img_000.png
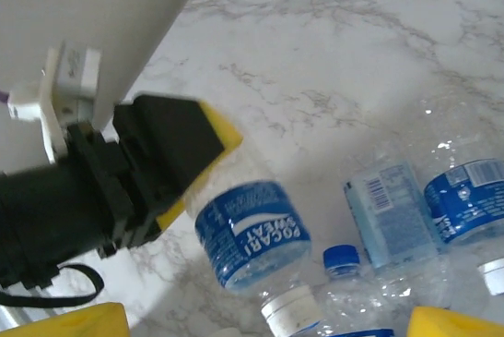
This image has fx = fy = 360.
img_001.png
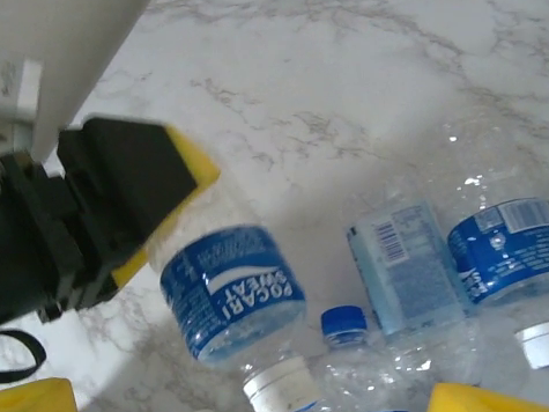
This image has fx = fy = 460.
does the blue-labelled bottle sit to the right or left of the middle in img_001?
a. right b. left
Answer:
a. right
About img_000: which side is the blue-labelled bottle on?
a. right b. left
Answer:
a. right
